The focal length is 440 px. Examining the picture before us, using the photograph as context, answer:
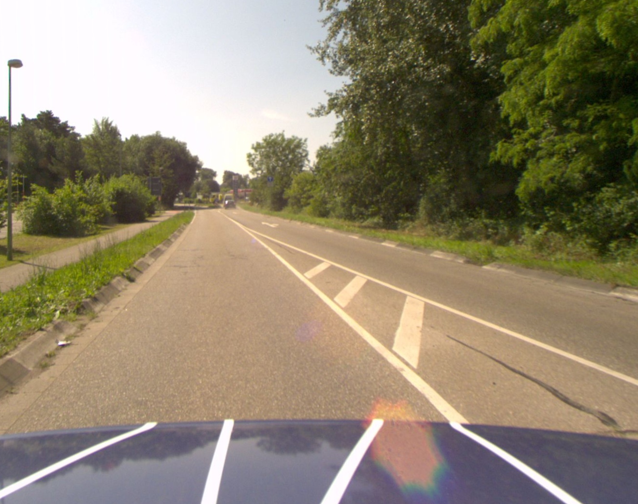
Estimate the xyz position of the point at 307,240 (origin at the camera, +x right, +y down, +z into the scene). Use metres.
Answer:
(-0.61, -0.47, 17.38)

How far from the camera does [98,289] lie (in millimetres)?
7018

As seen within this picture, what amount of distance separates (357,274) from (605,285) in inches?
166

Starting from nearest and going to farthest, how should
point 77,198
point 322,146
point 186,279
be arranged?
point 186,279 → point 77,198 → point 322,146

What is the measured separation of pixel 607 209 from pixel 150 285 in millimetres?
13211

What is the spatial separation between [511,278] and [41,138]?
77563 millimetres

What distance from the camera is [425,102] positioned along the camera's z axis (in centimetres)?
1725

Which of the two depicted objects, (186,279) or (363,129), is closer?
(186,279)

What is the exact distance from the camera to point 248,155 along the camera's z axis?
5626 cm

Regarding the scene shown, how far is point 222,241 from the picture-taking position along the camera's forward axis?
17.0m

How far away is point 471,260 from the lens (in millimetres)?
12312

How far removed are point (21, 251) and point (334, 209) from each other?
18006 mm

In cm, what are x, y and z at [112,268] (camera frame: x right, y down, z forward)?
(-451, 40, 897)

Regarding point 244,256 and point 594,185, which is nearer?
point 244,256

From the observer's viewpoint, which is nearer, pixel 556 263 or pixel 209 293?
pixel 209 293

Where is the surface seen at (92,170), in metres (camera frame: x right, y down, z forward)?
(-39.84, -14.08, 70.03)

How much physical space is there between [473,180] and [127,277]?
16.3 m

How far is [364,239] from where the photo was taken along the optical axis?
17747 mm

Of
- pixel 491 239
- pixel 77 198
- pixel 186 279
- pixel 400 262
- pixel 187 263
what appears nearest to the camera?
pixel 186 279

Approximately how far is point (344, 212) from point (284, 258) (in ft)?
57.9

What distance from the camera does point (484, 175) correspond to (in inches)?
756

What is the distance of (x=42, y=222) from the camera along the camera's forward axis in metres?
20.2

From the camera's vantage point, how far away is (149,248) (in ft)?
43.3
